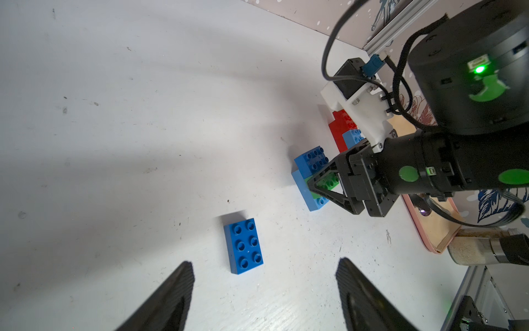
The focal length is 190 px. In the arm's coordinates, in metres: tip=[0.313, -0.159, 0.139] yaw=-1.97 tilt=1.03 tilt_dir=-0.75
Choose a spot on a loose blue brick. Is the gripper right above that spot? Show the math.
Loose blue brick: pixel (244, 244)
Spot straight below the gripper: (202, 264)
Error right in the image ≈ 0.037 m
Error up in the image ≈ 0.018 m
Image right, in the arm's axes = (cos(yaw), sin(yaw)) = (cos(-1.97), sin(-1.97)) = (-0.389, -0.921)
Image up, in the arm's axes = (-sin(yaw), cos(yaw)) = (0.921, -0.389)
Move = error right × image right + error up × image up = 0.037 × (-0.389, -0.921) + 0.018 × (0.921, -0.389) = (0.002, -0.041) m
Goal = tip + move = (0.313, -0.159) + (0.002, -0.041) = (0.315, -0.200) m
Length of the move = √(0.002² + (-0.041)²) = 0.041 m
Lined up (within 0.02 m)? 0.041 ≥ 0.02, so no
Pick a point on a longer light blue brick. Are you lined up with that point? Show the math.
Longer light blue brick: pixel (306, 195)
Spot straight below the gripper: (202, 264)
Error right in the image ≈ 0.143 m
Error up in the image ≈ 0.088 m
Image right, in the arm's axes = (cos(yaw), sin(yaw)) = (cos(-1.97), sin(-1.97)) = (-0.389, -0.921)
Image up, in the arm's axes = (-sin(yaw), cos(yaw)) = (0.921, -0.389)
Move = error right × image right + error up × image up = 0.143 × (-0.389, -0.921) + 0.088 × (0.921, -0.389) = (0.025, -0.166) m
Goal = tip + move = (0.313, -0.159) + (0.025, -0.166) = (0.338, -0.325) m
Length of the move = √(0.025² + (-0.166)²) = 0.168 m
Lined up (within 0.02 m)? 0.168 ≥ 0.02, so no
